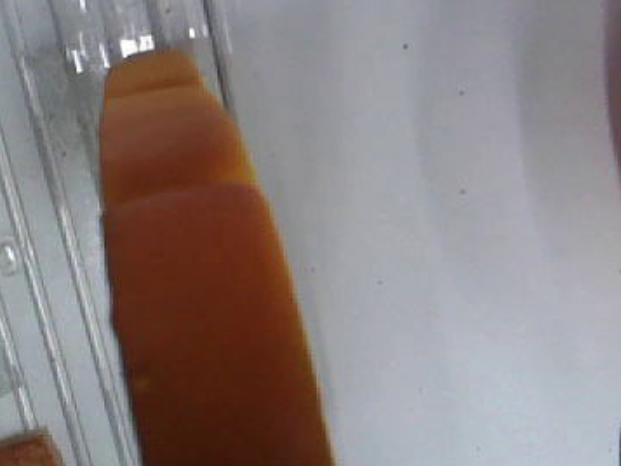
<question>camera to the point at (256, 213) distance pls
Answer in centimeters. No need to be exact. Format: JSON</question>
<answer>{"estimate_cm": 9}</answer>
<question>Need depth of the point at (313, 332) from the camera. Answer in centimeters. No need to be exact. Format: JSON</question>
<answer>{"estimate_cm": 23}</answer>
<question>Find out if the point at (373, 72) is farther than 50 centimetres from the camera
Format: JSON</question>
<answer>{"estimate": false}</answer>
